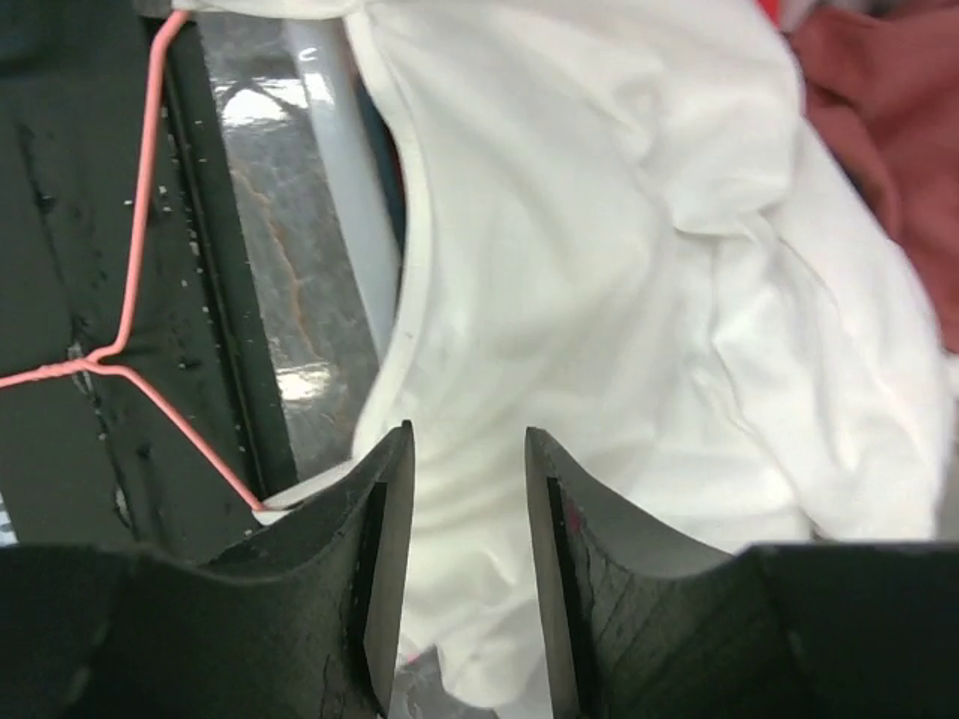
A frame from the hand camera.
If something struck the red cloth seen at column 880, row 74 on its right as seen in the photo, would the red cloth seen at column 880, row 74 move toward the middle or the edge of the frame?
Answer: the middle
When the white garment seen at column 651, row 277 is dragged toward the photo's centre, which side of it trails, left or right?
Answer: right
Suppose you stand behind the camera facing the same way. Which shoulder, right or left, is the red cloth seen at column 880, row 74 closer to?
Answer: right
